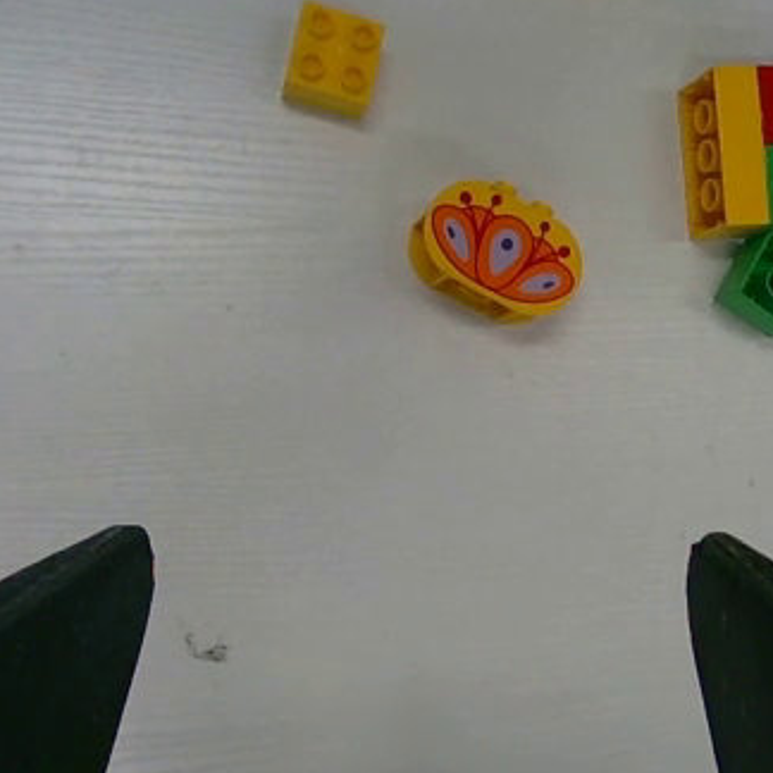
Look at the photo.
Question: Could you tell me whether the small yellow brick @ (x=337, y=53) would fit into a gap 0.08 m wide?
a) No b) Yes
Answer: b) Yes

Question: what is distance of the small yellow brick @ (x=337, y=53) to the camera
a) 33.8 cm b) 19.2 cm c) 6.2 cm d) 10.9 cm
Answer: a) 33.8 cm

